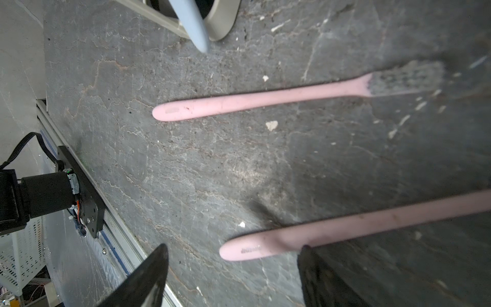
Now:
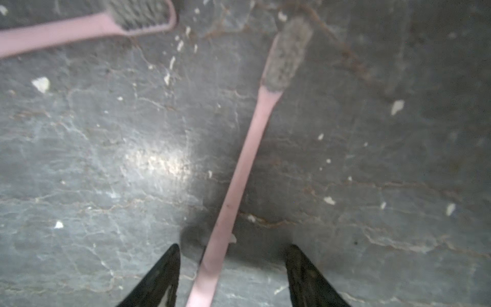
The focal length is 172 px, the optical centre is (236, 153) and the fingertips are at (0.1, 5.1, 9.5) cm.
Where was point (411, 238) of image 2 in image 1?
out of view
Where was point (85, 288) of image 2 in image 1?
[240, 281]
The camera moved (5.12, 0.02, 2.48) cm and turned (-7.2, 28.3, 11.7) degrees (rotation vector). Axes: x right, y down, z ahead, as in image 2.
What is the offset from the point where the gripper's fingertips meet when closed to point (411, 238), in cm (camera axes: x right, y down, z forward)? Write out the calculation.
In image 1: out of view, so can't triangulate
Estimated depth ≈ 9.1 cm
Right of the camera ≈ 9.3 cm
Down from the camera ≈ 4.2 cm
Offset = (right, down, depth) - fingertips = (9.3, 4.2, 9.1) - (0.1, 5.1, 9.5) = (9.2, -0.9, -0.4) cm
Between the fingers? no
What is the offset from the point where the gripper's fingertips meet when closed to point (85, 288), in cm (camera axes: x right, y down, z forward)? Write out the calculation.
In image 1: (240, 281)
Lens distortion: small
Without the rotation = (240, 281) rotated by (7.2, -28.3, -11.7) degrees = (178, 263)
Disparity in x = 178 - 85 = 93 px
Pixels from centre = 178 - 236 = -58 px
Depth = (focal length * move right - pixels from centre * move ahead) / disparity = (172 * 5.12 - (-58) * 2.48) / 93 = (880.64 - (-143.84)) / 93 = 1024.48 / 93 = 11.0 cm
Right of the camera ≈ -9.7 cm
Down from the camera ≈ 8.0 cm
Offset = (right, down, depth) - fingertips = (-9.7, 8.0, 11.0) - (0.1, 5.1, 9.5) = (-9.8, 2.9, 1.5) cm
Between the fingers? no
